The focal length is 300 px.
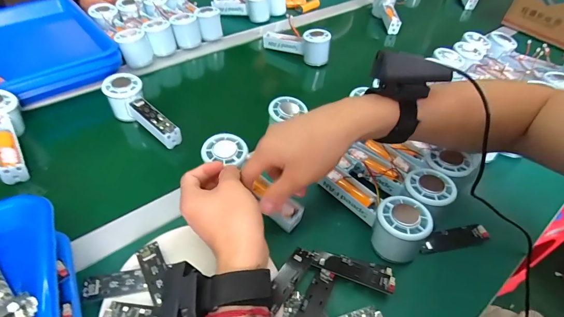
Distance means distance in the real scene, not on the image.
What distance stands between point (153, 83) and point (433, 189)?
589mm

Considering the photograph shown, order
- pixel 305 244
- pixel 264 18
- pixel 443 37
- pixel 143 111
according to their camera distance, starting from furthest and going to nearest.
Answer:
1. pixel 443 37
2. pixel 264 18
3. pixel 143 111
4. pixel 305 244

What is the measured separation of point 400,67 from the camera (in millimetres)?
275

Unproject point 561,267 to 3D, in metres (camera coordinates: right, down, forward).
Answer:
(1.063, 0.413, 1.143)

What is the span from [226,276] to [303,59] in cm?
53.5

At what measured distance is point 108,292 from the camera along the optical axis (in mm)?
299

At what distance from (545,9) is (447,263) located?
2.599ft

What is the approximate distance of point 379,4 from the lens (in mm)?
807

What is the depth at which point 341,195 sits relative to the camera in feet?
1.275

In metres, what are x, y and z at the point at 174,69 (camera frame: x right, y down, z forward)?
(-0.233, -0.195, 0.656)

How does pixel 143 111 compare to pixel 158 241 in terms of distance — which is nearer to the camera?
pixel 158 241

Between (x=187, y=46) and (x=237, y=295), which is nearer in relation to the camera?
(x=237, y=295)

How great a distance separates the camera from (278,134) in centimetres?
30.4

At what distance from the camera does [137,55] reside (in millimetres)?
587

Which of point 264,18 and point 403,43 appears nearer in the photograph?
point 264,18

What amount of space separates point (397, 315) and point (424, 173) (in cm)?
16.8

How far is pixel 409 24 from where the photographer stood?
1.238 meters

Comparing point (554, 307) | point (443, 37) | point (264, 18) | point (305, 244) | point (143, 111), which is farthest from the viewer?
point (443, 37)

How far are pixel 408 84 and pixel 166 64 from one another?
20.12 inches

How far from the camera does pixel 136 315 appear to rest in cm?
28.4

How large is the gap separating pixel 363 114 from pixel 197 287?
21.2 cm

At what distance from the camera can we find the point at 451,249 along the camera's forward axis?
1.204ft

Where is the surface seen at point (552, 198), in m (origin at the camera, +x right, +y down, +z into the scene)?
(0.399, 0.059, 0.444)
